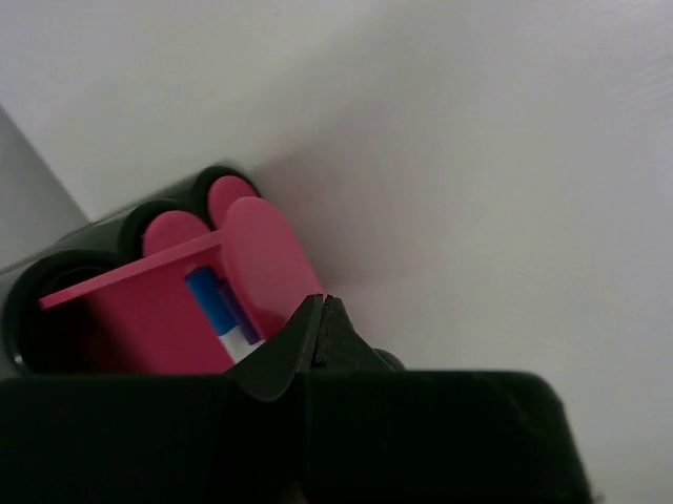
What depth does the camera see the spot at pixel x=440, y=275 at? Round it.
Answer: Somewhere near 0.28 m.
Out of the spot at pixel x=36, y=29 and the spot at pixel x=18, y=250, which is closer in?
Answer: The spot at pixel x=36, y=29.
Estimate how far from the lens the spot at pixel x=466, y=41 is. Round it.
Answer: Maybe 0.21 m.
Kindly provide the distance between the spot at pixel x=349, y=235 and the spot at pixel x=466, y=41. Round it.
Answer: It comes to 0.14 m.
How much is the distance from the spot at pixel x=241, y=106 to the spot at pixel x=36, y=29? Round it.
Answer: I get 0.18 m.
What's the distance between the spot at pixel x=320, y=161 and the spot at pixel x=18, y=250? Round it.
Answer: Best guess: 0.39 m.
How far does the spot at pixel x=320, y=161 lie from the point of view of this shot? Round it.
Answer: Roughly 0.27 m from the viewpoint.
distance camera the spot at pixel x=349, y=235
Round it.
Answer: I'd estimate 0.29 m.
